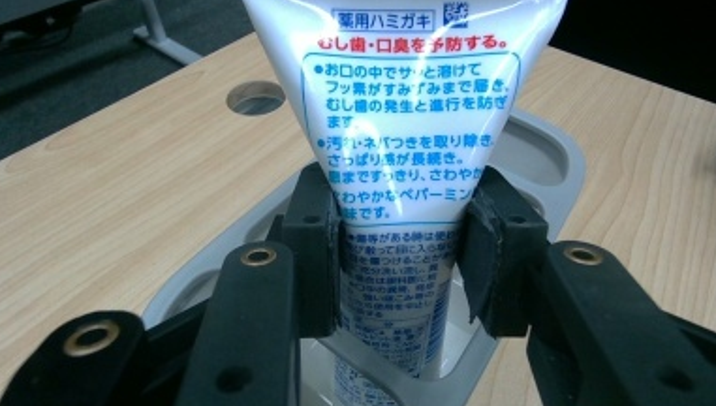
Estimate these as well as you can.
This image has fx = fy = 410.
1. Would you say the white toothpaste tube at (403,98) is behind the pale grey holder at (544,155), depth-wise, from the camera's view? Answer yes or no.
no
2. Would you say the point at (587,286) is behind the point at (715,109), depth-wise, from the camera's view? Answer yes or no.
no
3. Between the pale grey holder at (544,155) and the white toothpaste tube at (403,98), what's the distance? I need it in cm.
9.7 cm
4. Which one's nearer, the point at (653,326) or the point at (273,38)?
the point at (653,326)
5. Need depth of the point at (173,87) from the camera. I need it in cm.
35.8 cm
6. What distance is the point at (66,314) from the camera at? I need it in cm.
22.2 cm
7. Where along the depth axis is the point at (448,217), counting from the camera? I need it in cm.
9.4 cm
